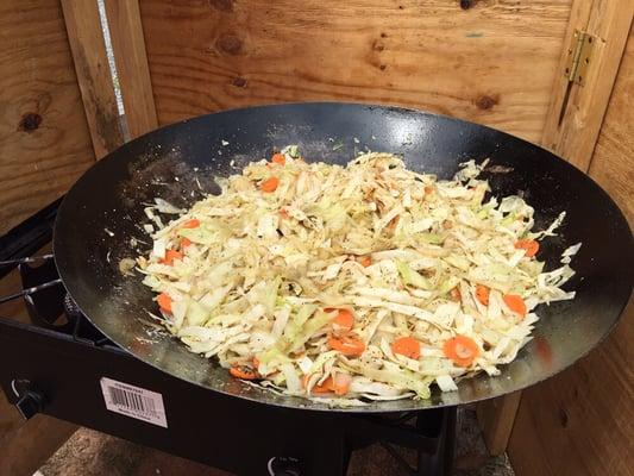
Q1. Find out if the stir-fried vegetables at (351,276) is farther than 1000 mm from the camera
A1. No.

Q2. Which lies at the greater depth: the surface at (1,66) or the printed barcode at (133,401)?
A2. surface at (1,66)

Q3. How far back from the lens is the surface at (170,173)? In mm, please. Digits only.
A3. 953

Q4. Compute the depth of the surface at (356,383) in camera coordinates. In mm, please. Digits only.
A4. 725

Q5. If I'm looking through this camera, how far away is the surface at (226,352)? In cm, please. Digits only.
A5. 75.1

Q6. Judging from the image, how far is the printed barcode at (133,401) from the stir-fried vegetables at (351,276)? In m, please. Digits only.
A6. 0.229

